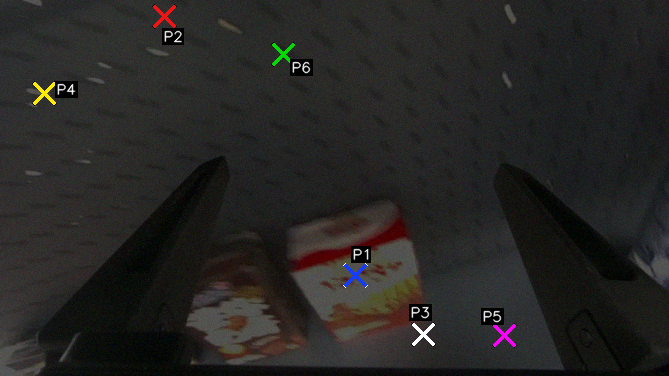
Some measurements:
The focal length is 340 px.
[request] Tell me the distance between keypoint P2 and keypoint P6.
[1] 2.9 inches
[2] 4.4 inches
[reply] [1] 2.9 inches
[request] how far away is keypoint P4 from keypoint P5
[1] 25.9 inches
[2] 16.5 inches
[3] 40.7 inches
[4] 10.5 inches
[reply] [2] 16.5 inches
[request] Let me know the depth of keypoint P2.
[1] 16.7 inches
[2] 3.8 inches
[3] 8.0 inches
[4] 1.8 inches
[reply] [3] 8.0 inches
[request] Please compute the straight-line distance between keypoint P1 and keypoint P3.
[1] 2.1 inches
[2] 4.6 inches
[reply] [2] 4.6 inches
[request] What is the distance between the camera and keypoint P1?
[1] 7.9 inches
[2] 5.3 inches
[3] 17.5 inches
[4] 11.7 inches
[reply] [4] 11.7 inches
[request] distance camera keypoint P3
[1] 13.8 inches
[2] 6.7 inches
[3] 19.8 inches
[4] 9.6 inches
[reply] [1] 13.8 inches
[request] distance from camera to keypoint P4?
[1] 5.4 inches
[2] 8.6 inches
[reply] [2] 8.6 inches
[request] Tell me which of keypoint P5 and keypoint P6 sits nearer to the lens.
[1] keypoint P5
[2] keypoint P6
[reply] [2] keypoint P6
